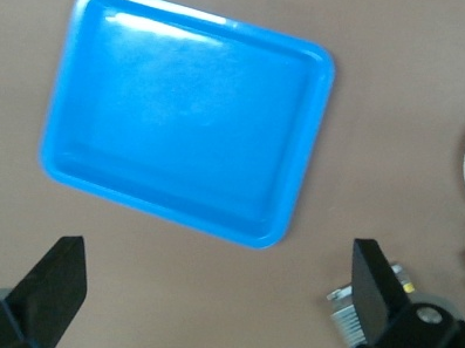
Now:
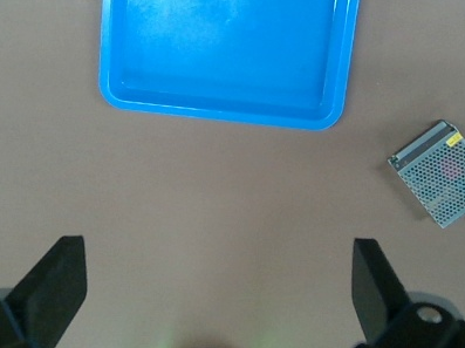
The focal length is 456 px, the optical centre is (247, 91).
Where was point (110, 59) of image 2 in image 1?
[55, 128]
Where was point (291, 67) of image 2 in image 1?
[240, 173]
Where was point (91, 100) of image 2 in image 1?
[32, 164]
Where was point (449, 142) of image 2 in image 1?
hidden
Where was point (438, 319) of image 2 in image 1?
on the gripper
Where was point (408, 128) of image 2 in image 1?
hidden
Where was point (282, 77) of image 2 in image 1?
[230, 182]
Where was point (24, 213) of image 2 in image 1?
out of view
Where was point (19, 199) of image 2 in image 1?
out of view
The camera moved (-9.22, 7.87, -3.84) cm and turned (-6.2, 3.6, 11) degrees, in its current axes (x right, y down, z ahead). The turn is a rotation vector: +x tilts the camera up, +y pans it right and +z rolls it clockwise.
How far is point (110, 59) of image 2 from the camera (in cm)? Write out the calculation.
Match in image 1: (55, 128)
Lens distortion: small
With the camera's turn undone = (55, 128) rotated by (6.2, -3.6, -11) degrees = (28, 119)
Parallax in x = 28 - 110 = -82 px
Pixels from centre = 28 - 247 = -219 px
Depth = (focal length * move right - pixels from centre * move ahead) / parallax = (456 * (-9.22) - (-219) * (-3.84)) / (-82) = (-4204.32 - 840.96) / (-82) = -5045.28 / (-82) = 61.5 cm
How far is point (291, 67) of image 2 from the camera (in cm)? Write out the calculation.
Match in image 1: (240, 173)
Lens distortion: small
With the camera's turn undone = (240, 173) rotated by (6.2, -3.6, -11) degrees = (223, 126)
Parallax in x = 223 - 291 = -68 px
Pixels from centre = 223 - 247 = -24 px
Depth = (focal length * move right - pixels from centre * move ahead) / parallax = (456 * (-9.22) - (-24) * (-3.84)) / (-68) = (-4204.32 - 92.16) / (-68) = -4296.48 / (-68) = 63.2 cm
